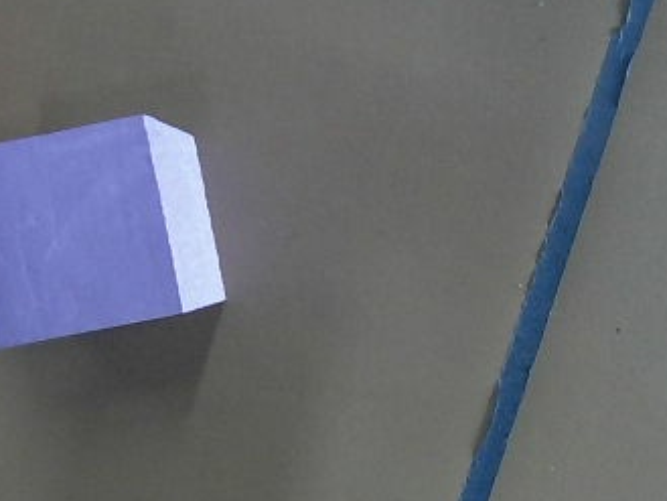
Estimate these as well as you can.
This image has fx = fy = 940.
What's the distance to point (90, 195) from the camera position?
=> 286 millimeters
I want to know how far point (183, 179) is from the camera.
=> 315 millimeters
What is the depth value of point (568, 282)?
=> 329 millimeters
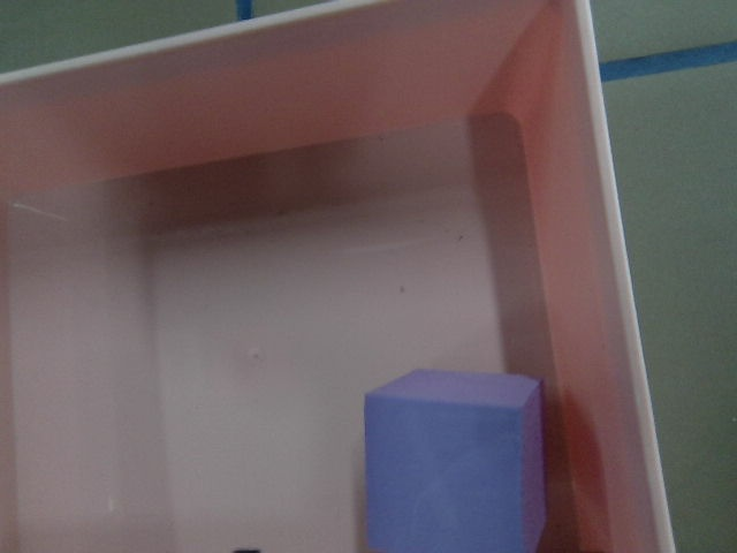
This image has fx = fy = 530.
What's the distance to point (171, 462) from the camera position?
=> 288 millimeters
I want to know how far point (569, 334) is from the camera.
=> 233 millimeters
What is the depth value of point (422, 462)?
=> 205 millimeters
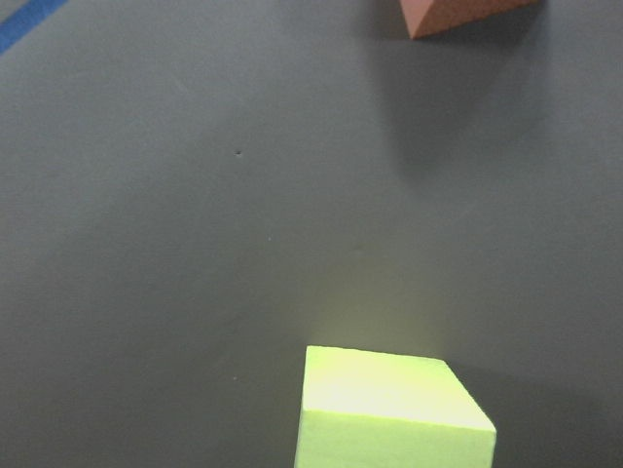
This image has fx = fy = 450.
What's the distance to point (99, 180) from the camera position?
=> 190 millimeters
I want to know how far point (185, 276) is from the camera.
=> 194 millimeters
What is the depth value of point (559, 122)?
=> 187 millimeters
